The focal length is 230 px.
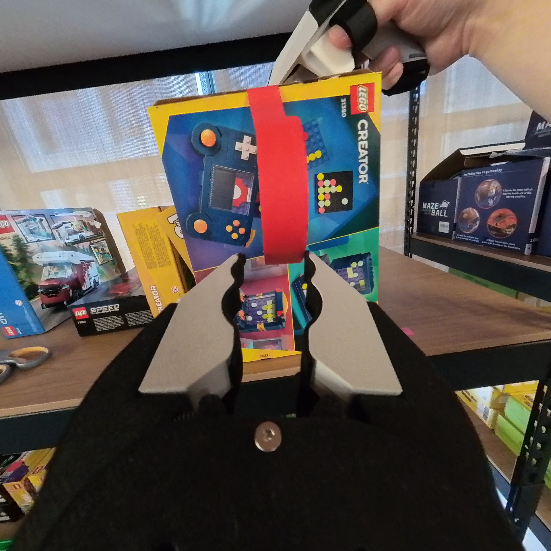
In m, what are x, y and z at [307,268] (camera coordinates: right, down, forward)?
(0.017, -0.004, 0.124)

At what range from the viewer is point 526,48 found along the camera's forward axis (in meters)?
0.17

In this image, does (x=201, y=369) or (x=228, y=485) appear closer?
(x=228, y=485)

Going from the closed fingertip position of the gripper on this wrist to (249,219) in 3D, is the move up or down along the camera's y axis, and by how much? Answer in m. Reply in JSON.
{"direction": "up", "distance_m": 0.040}

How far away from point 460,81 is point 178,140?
3.008ft

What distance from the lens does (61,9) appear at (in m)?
0.47

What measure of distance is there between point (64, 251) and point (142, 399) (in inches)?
24.06

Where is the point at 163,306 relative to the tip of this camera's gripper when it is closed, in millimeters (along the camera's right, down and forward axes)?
(-174, 63, 207)

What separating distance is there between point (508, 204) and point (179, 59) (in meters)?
0.89

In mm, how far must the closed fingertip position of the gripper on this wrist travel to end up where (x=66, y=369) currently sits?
353

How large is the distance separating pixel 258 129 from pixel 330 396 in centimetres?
12.3

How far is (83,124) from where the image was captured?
68.1cm

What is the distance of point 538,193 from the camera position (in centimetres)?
43.1

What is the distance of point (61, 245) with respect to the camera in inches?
19.43

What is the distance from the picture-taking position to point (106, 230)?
650 millimetres

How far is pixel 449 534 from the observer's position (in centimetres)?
3.8

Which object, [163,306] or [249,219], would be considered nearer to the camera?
[249,219]

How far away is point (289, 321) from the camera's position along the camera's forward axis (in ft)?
0.84

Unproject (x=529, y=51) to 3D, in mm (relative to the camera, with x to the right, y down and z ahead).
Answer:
(182, -160, 165)

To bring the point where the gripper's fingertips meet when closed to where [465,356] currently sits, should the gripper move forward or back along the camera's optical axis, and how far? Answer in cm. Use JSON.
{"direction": "forward", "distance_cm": 10.0}

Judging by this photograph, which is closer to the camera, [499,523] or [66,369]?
[499,523]

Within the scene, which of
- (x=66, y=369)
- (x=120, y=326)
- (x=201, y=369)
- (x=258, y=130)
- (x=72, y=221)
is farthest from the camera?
(x=72, y=221)

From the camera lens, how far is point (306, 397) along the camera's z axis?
258 mm

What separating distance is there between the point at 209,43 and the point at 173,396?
2.892 feet

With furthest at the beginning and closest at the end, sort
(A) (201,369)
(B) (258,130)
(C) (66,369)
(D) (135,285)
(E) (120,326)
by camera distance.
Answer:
(D) (135,285) > (E) (120,326) > (C) (66,369) > (B) (258,130) > (A) (201,369)

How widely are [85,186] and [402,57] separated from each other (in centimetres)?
89.4

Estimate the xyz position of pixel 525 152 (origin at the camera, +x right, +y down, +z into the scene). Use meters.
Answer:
(0.502, -0.246, 0.464)
